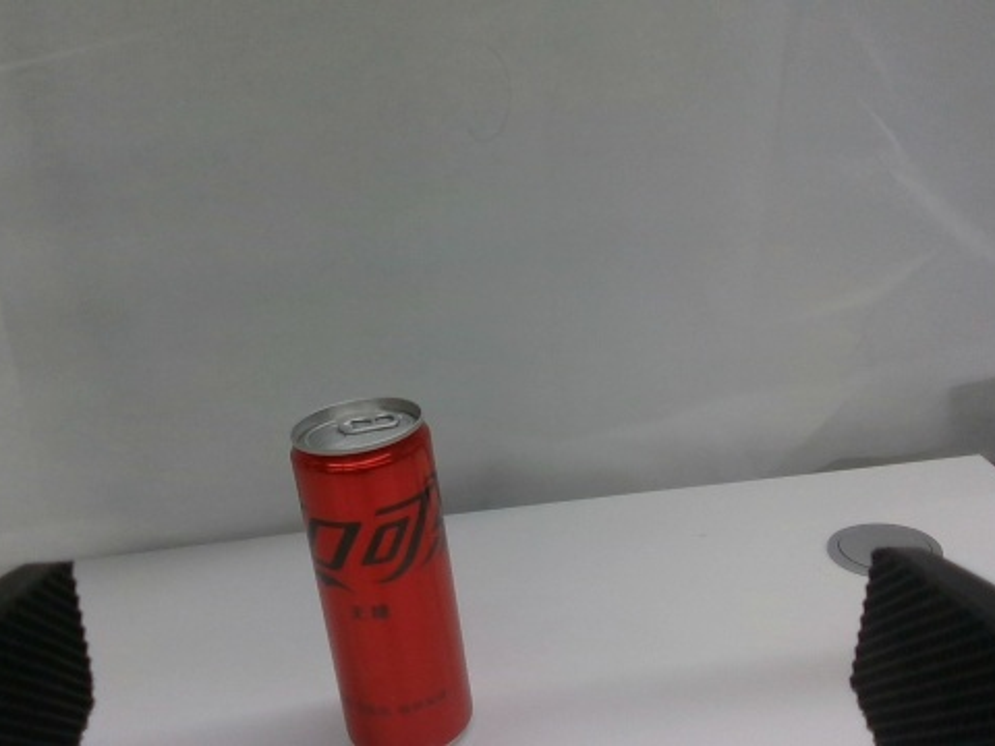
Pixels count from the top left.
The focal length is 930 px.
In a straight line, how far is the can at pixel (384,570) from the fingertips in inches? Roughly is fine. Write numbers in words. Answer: Ten inches
